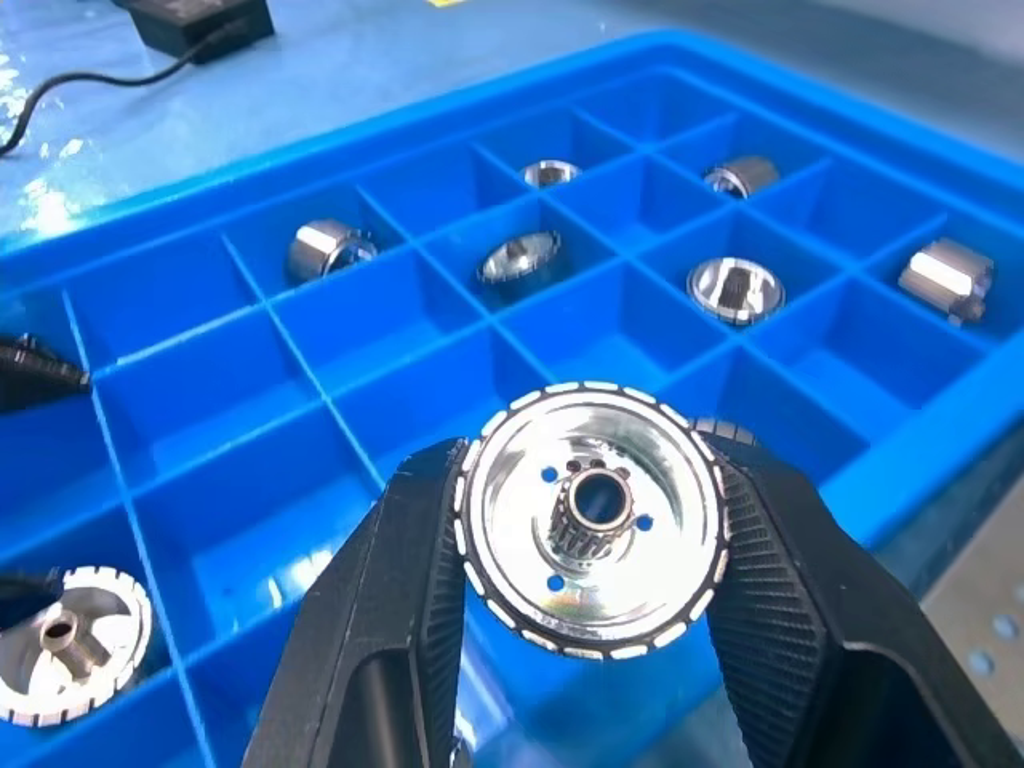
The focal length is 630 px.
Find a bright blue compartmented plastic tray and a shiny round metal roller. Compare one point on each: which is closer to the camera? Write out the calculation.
Bright blue compartmented plastic tray: at (253, 412), depth ≈ 20.9 cm
Shiny round metal roller: at (592, 511), depth ≈ 8.3 cm
Compare the depths: 8.3 < 20.9
Answer: shiny round metal roller
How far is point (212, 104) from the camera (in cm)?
39.0
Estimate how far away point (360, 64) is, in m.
0.424
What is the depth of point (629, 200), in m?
0.252
